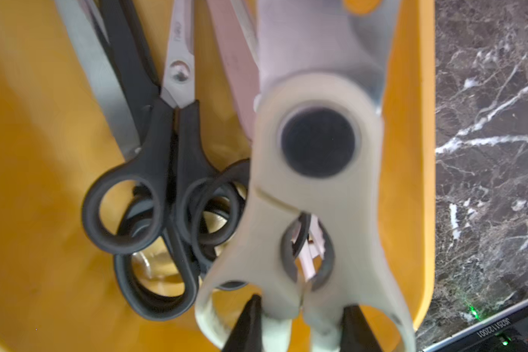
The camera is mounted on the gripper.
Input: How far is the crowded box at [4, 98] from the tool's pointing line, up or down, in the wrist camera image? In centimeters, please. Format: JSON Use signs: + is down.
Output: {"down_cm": -6}
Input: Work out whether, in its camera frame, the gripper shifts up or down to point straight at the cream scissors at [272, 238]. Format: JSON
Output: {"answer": "up"}
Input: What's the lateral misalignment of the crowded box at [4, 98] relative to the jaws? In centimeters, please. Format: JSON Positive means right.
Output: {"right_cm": -12}
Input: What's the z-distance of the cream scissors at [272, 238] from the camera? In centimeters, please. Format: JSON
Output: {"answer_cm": 7}
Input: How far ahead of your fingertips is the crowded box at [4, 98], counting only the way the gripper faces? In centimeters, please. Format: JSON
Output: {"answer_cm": 4}
